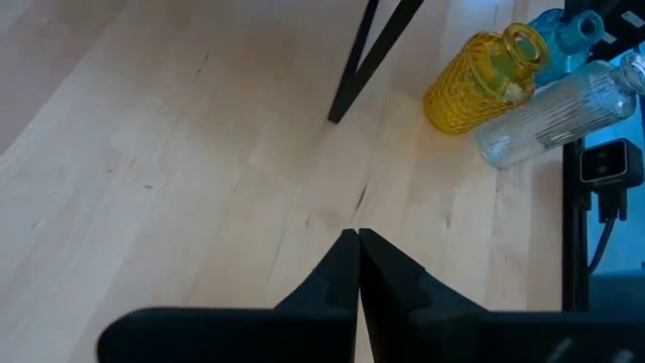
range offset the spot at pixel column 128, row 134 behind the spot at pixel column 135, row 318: 19.9 cm
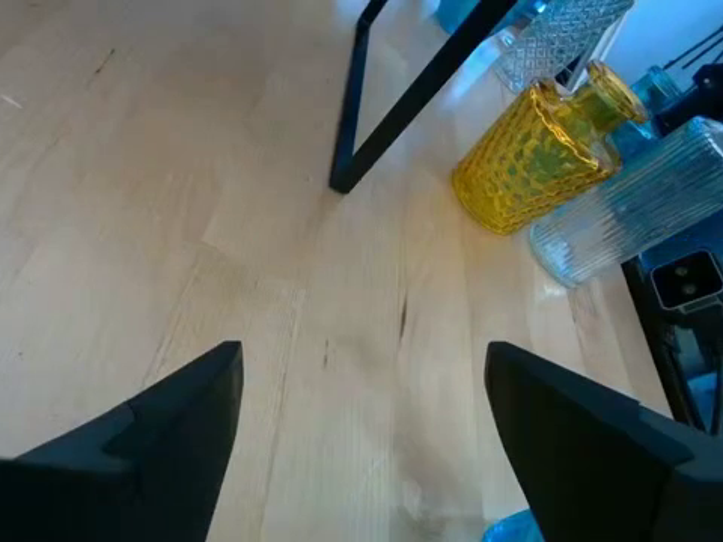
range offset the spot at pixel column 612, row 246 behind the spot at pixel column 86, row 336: 18.1 cm
